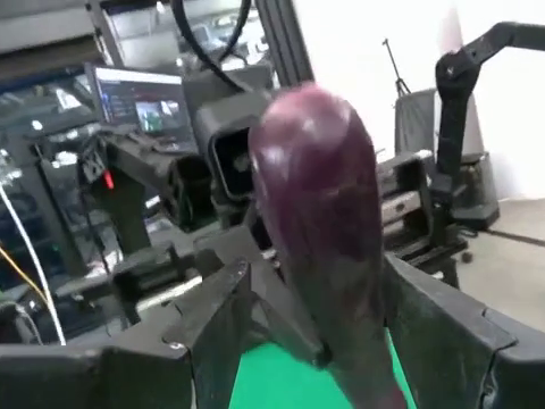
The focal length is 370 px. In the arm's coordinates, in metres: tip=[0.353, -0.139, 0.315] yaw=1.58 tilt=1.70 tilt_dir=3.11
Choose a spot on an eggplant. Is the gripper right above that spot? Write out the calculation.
Eggplant: pixel (317, 181)
Where the gripper would land: (321, 272)
Gap right in the image ≈ 0.006 m
Gap up in the image ≈ -0.002 m
Image right, in the arm's axes = (cos(yaw), sin(yaw)) = (cos(1.58), sin(1.58)) = (-0.009, 1.000)
Image up, in the arm's axes = (-sin(yaw), cos(yaw)) = (-1.000, -0.009)
Move = gap right × image right + gap up × image up = 0.006 × (-0.009, 1.000) + (-0.002) × (-1.000, -0.009) = (0.002, 0.006) m
Goal = tip + move = (0.353, -0.139) + (0.002, 0.006) = (0.355, -0.133) m
Length of the move = √(0.002² + 0.006²) = 0.006 m
Lined up (within 0.02 m)? 0.006 < 0.02, so yes
